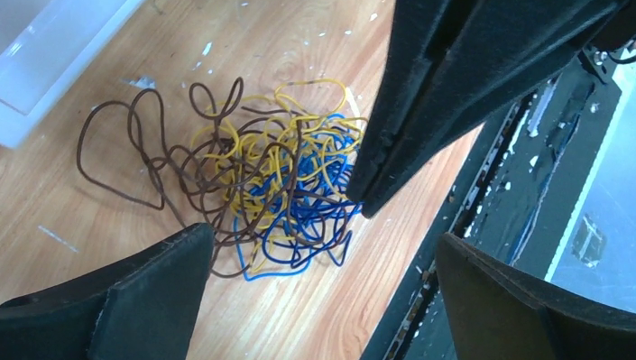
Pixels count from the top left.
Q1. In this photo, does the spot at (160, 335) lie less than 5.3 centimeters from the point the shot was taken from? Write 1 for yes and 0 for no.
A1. 0

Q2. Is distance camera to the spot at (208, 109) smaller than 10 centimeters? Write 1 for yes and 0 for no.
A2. 0

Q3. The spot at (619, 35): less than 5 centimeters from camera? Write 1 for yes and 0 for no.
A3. 0

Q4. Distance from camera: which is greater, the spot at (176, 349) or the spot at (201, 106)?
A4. The spot at (201, 106), by depth.

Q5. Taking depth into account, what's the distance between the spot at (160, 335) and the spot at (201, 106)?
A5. About 15.7 centimeters.

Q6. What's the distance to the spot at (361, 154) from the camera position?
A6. Its depth is about 10.1 centimeters.

